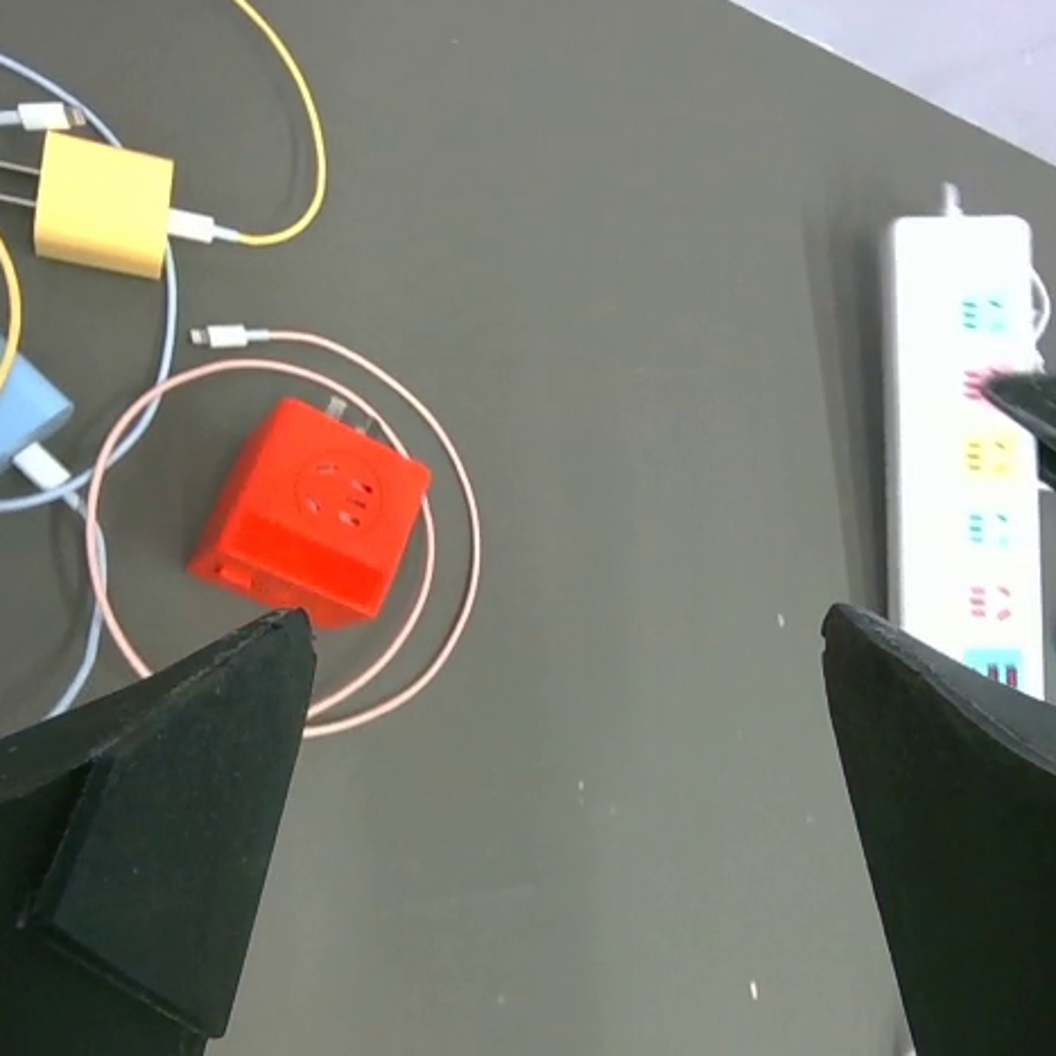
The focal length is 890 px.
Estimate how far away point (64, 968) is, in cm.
7.8
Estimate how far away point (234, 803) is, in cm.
11.6
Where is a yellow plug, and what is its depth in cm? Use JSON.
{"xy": [107, 218], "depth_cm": 31.2}
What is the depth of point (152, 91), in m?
0.36
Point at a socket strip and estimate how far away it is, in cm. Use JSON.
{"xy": [957, 270], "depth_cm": 52.8}
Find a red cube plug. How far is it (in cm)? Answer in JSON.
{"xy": [308, 530], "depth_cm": 29.8}
